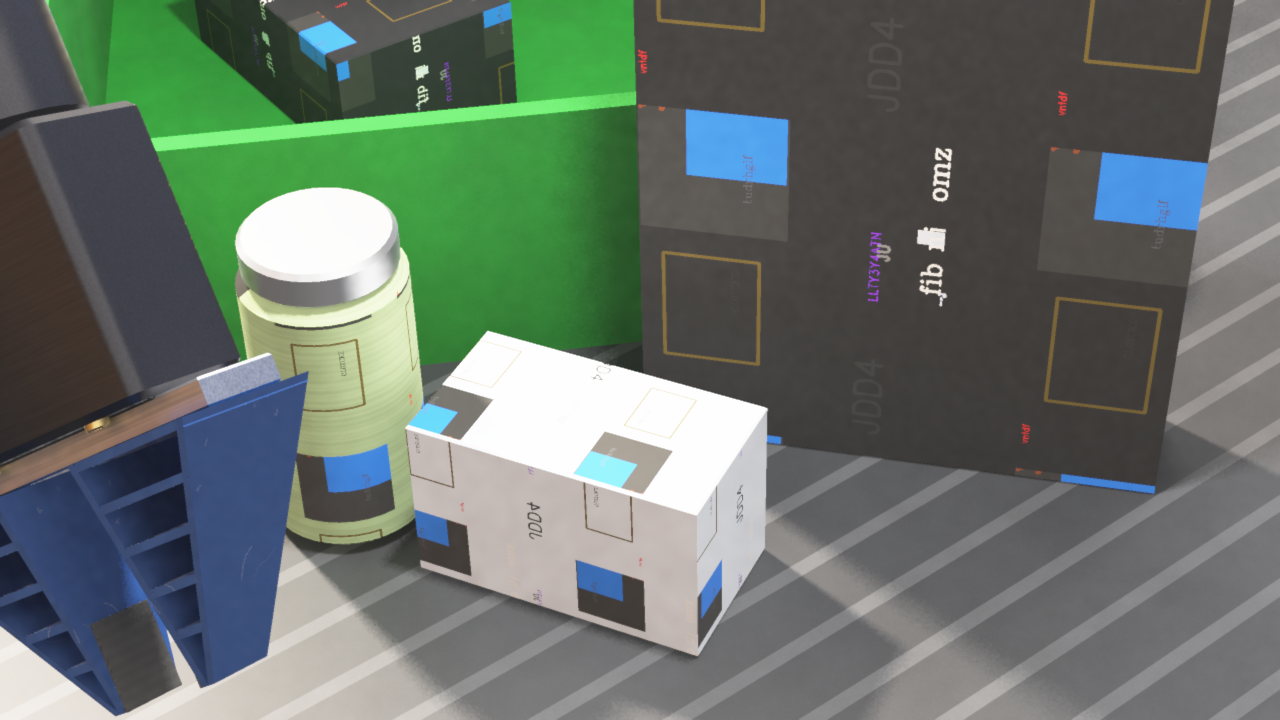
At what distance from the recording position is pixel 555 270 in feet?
3.047

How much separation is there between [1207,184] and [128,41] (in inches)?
22.10

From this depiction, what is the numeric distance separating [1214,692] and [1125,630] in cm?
4.1

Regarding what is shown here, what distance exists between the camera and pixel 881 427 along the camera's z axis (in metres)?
0.883

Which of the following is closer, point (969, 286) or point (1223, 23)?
point (1223, 23)

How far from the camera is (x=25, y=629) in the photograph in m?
0.447

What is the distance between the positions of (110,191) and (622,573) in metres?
0.406

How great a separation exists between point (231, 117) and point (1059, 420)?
46.6 cm

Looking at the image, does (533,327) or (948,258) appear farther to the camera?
(533,327)

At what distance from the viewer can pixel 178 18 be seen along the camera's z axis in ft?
3.894

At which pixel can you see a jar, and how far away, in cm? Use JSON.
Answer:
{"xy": [351, 346], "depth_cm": 79.6}

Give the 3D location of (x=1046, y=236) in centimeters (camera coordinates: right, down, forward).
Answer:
(15.0, -4.5, 81.0)

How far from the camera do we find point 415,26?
1.053 m

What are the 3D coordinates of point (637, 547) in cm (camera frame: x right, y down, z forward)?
(-0.1, 6.7, 78.8)

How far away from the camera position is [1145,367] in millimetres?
836

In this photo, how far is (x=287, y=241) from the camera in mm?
794

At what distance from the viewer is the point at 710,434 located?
797 millimetres

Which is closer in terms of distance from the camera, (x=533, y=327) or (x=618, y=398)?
(x=618, y=398)
